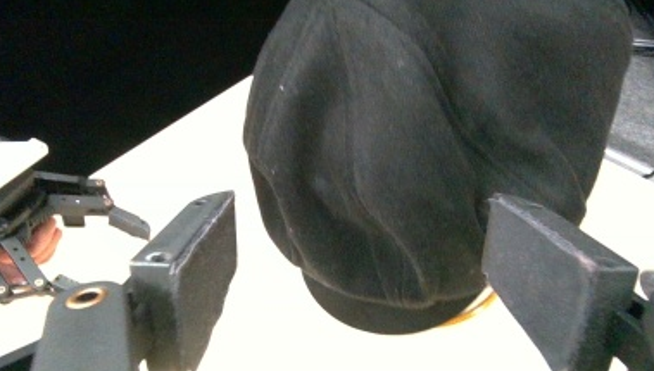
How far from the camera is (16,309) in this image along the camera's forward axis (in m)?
0.40

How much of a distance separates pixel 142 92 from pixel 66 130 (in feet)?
0.76

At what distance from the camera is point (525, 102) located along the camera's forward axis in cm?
15.0

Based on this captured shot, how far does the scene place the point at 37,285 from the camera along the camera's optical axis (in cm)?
28.4

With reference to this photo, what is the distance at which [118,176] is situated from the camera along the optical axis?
0.51m

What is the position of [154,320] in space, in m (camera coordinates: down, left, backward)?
(0.024, 0.031, -0.066)

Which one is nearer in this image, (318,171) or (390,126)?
(390,126)

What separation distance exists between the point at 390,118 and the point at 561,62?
0.07 meters

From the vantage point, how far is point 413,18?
14.1 centimetres

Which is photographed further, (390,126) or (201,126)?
(201,126)

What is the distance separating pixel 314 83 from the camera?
0.521 ft

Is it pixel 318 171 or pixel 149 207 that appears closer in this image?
pixel 318 171

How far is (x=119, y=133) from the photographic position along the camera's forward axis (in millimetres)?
1153

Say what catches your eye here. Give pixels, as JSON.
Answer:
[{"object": "yellow-brown ring", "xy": [477, 306]}]

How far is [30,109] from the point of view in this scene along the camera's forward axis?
0.95 meters

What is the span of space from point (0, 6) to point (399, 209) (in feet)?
3.54

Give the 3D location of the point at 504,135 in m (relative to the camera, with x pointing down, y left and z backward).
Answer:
(-0.020, -0.072, -0.152)

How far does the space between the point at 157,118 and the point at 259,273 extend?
1022 mm
